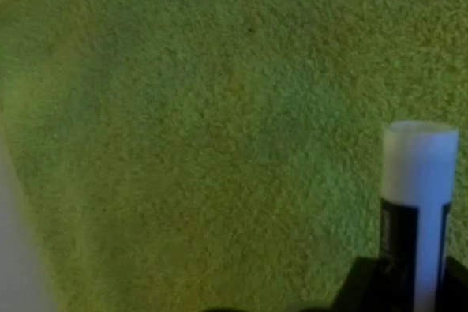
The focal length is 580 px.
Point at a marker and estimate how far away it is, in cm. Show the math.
Pixel: (418, 141)
Edge pixels: (381, 265), (443, 270)
Apparent size = sqrt((443 - 381)**2 + (270 - 265)**2) = 62 px
True size ~ 1.6 cm
Depth = focal length * true size / apparent size = 580 * 1.6 / 62 = 15.0 cm
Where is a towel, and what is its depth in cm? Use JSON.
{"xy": [207, 56], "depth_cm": 21.3}
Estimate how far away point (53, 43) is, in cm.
23.9
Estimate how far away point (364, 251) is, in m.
0.21
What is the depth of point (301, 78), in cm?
20.1
